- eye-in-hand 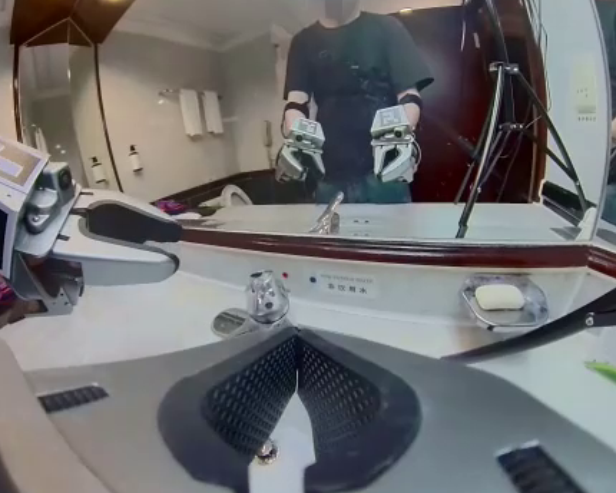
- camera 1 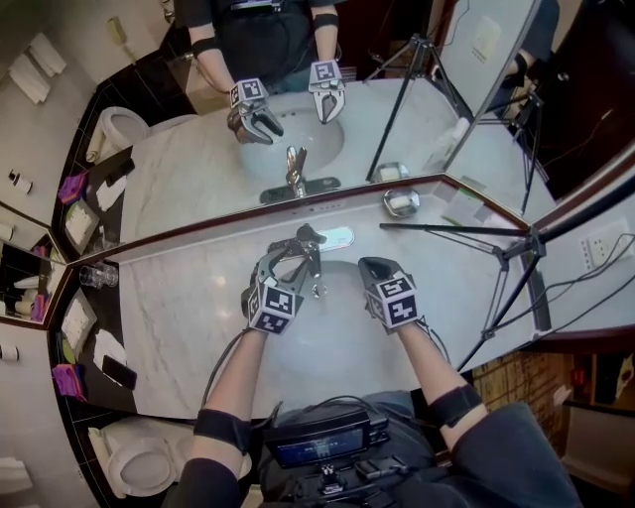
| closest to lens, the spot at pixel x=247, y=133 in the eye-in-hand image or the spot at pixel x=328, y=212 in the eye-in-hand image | the spot at pixel x=328, y=212 in the eye-in-hand image |
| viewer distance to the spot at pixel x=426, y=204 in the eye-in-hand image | 76.6 centimetres |
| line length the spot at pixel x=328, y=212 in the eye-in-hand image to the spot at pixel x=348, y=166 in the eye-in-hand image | 46.7 centimetres |
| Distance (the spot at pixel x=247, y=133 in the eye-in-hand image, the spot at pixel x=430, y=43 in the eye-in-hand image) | 160.7 centimetres |
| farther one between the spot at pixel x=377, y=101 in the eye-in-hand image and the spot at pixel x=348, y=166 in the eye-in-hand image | the spot at pixel x=348, y=166 in the eye-in-hand image |
